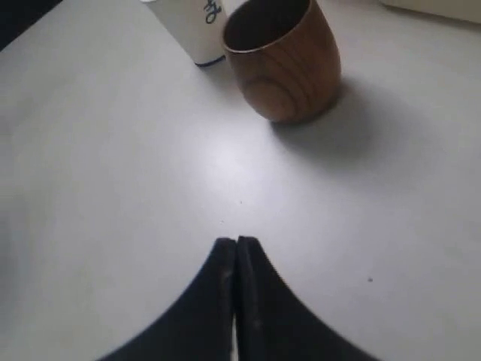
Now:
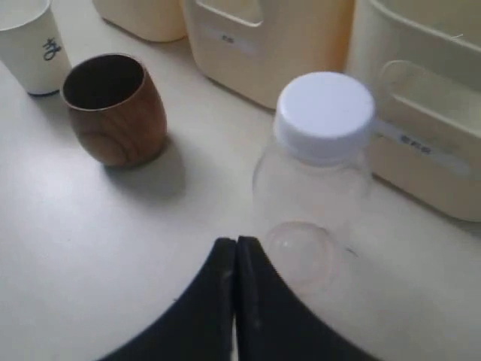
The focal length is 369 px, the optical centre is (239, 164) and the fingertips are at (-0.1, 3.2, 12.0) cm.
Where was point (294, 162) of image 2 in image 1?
out of view
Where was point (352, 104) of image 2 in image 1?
out of view
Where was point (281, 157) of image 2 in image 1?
out of view
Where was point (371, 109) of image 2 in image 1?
out of view
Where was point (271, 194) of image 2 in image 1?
out of view
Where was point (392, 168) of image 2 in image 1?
out of view
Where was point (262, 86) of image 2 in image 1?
[472, 2]
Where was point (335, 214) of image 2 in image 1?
out of view
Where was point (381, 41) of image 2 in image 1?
out of view
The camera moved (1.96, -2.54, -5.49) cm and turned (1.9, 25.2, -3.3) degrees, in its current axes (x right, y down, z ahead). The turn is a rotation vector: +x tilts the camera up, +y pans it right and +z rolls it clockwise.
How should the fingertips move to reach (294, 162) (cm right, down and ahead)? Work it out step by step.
In image 1: out of view, so can't triangulate
Depth ≈ 15.9 cm
Right of the camera = (x - centre x) × depth / focal length = (294 - 239) × 15.9 / 369 = 2.4 cm
Down from the camera = (y - centre y) × depth / focal length = (162 - 164) × 15.9 / 369 = -0.1 cm
Offset = (right, down, depth) - fingertips = (2.4, -0.1, 15.9) - (-0.1, 3.2, 12.0) = (2.5, -3.3, 3.9) cm
Is that point where the fingertips would close? no
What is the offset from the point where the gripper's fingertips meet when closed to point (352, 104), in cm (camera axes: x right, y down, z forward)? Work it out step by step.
In image 1: out of view, so can't triangulate
Depth ≈ 14.9 cm
Right of the camera = (x - centre x) × depth / focal length = (352 - 239) × 14.9 / 369 = 4.6 cm
Down from the camera = (y - centre y) × depth / focal length = (104 - 164) × 14.9 / 369 = -2.4 cm
Offset = (right, down, depth) - fingertips = (4.6, -2.4, 14.9) - (-0.1, 3.2, 12.0) = (4.7, -5.6, 2.9) cm
Is that point where the fingertips would close? no
